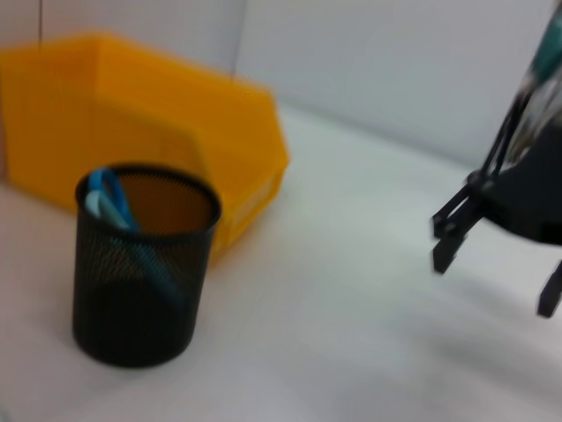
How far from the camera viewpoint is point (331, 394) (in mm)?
352

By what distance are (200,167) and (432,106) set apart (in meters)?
0.497

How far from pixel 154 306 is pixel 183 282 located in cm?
2.2

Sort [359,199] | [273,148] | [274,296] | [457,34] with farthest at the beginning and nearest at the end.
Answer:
[457,34] > [359,199] > [273,148] > [274,296]

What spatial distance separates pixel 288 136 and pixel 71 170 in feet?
1.139

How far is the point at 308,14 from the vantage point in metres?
0.777

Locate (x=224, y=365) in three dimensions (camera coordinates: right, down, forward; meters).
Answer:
(-0.037, 0.102, 0.352)

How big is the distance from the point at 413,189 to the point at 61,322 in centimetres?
44.9

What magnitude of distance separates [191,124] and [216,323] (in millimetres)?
214

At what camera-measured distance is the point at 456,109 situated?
768mm

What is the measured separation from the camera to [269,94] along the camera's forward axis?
1.579ft

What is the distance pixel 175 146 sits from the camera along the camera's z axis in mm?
381

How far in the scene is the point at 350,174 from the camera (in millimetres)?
661

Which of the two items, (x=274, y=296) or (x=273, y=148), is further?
(x=273, y=148)

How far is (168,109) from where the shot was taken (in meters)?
0.516

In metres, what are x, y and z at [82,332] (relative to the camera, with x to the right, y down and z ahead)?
(-0.121, 0.074, 0.329)

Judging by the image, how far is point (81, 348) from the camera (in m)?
0.336

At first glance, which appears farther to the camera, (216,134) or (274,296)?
(216,134)

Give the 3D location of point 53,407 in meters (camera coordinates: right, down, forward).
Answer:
(-0.126, 0.108, 0.297)

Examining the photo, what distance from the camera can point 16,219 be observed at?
1.422ft

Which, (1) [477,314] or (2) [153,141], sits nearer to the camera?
(2) [153,141]

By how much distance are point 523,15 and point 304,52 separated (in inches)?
11.56

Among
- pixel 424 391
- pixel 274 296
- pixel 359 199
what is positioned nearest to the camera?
pixel 424 391
